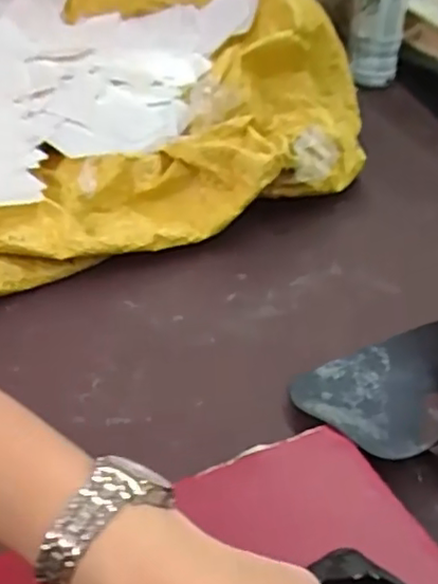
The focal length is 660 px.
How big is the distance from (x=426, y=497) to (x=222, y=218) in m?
0.30

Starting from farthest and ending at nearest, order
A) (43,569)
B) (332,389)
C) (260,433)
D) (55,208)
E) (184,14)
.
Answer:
(184,14) → (55,208) → (332,389) → (260,433) → (43,569)

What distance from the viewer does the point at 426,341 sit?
1.676ft

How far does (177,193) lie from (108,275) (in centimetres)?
10.4

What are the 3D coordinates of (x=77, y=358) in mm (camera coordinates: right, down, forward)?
(-106, 51, 505)

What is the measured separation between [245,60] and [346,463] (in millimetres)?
447

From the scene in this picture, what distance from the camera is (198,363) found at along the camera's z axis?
1.654 feet

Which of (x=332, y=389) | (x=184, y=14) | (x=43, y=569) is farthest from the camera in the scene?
(x=184, y=14)

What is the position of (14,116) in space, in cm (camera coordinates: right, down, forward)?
(-19.0, -15.8, 66.9)

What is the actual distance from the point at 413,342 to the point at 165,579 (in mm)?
338

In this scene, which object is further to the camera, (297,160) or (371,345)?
(297,160)

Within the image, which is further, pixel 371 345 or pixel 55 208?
pixel 55 208

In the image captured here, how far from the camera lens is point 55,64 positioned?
735mm

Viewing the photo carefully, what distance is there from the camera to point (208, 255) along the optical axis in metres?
0.61

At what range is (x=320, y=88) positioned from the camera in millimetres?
751

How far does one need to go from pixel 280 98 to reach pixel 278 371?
353 millimetres

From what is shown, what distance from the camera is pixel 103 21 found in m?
0.85

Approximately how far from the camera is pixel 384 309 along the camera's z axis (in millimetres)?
570

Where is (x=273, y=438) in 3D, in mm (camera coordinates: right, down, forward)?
(37, 100, 444)

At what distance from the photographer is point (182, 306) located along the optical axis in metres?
0.56

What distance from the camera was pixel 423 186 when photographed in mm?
743

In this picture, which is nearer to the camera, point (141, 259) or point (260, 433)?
point (260, 433)

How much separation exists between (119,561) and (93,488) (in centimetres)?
3.0
